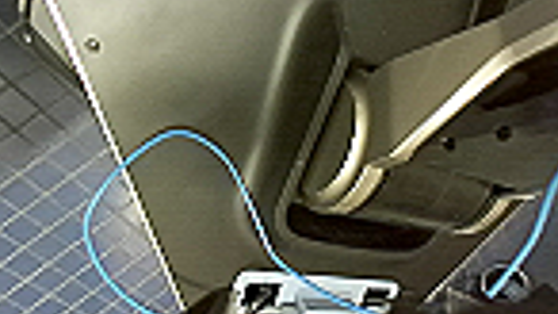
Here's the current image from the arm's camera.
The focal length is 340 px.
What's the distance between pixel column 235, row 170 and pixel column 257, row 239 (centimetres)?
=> About 8.2cm.
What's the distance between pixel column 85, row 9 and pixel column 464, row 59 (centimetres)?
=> About 25.6cm.
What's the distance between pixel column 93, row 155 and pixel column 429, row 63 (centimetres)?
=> About 54.4cm.
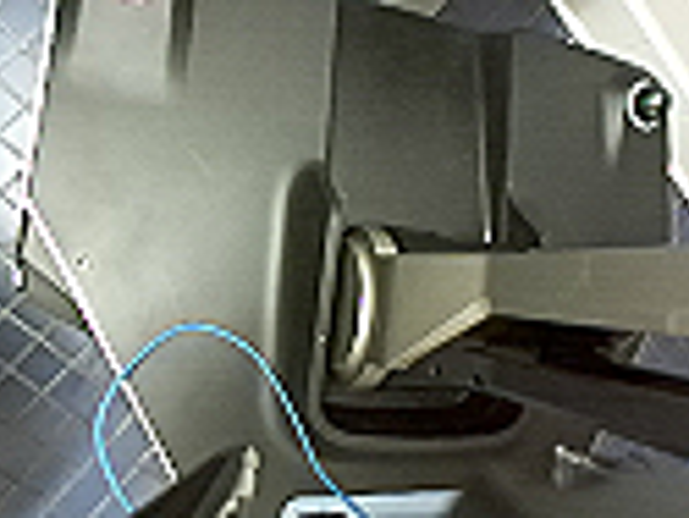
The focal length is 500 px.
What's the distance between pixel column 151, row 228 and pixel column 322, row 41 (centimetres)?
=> About 22.6cm.
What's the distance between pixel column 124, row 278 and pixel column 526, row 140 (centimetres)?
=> About 39.9cm.
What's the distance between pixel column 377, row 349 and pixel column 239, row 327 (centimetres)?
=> About 11.6cm.
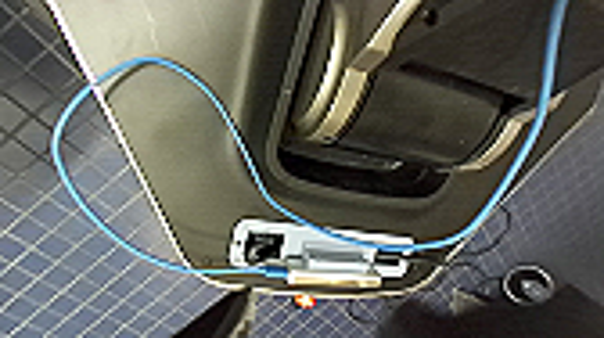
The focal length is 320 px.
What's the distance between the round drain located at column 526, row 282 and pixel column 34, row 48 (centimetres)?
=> About 133.4cm.
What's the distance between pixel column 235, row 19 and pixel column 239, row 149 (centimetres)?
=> About 11.1cm.
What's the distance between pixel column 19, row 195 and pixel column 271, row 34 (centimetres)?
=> About 56.6cm.
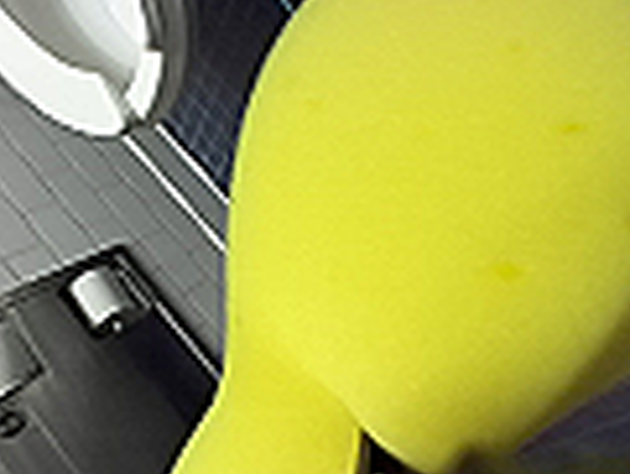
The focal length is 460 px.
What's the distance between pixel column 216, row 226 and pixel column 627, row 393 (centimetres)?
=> About 90.9cm.
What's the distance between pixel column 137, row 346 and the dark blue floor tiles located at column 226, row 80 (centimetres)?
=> About 59.7cm.
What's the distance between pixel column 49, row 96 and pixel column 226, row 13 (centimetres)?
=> About 42.5cm.
